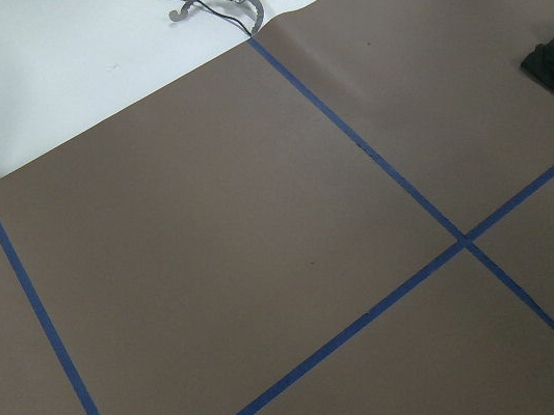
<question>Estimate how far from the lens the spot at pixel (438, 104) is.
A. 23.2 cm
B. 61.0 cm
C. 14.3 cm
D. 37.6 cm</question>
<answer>B.</answer>
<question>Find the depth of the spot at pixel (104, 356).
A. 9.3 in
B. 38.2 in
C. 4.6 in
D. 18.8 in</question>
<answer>D.</answer>
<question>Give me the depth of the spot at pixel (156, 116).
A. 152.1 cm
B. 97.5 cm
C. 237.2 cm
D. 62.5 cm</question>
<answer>D.</answer>
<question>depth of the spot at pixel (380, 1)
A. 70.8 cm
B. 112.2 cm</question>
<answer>A.</answer>
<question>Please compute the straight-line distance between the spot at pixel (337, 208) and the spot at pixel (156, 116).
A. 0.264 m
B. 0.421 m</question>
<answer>A.</answer>
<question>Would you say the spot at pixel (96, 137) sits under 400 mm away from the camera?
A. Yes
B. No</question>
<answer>B.</answer>
